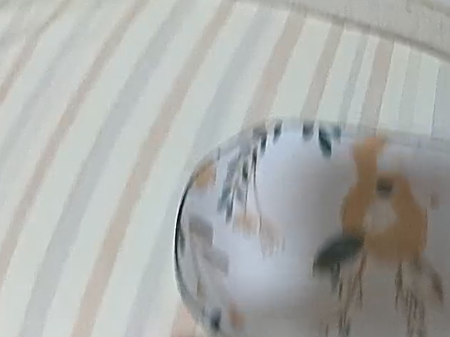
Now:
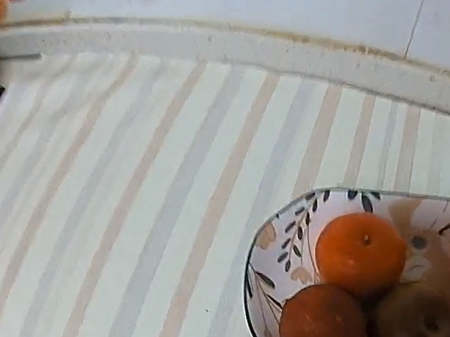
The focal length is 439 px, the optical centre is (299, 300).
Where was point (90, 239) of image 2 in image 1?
[14, 184]
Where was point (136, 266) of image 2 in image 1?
[61, 213]
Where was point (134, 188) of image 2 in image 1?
[64, 126]
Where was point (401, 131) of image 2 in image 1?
[371, 64]
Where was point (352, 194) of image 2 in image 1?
[308, 133]
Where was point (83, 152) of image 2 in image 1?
[14, 89]
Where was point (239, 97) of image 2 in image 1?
[188, 24]
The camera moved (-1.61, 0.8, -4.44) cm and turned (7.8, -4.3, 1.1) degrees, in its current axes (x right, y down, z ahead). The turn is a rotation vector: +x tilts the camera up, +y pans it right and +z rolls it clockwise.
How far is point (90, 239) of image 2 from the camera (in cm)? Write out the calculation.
In image 1: (14, 184)
Lens distortion: too large to triangulate
Depth: about 33.4 cm
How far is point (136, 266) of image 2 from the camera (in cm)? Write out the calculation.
In image 1: (61, 213)
Lens distortion: too large to triangulate
Depth: about 32.9 cm
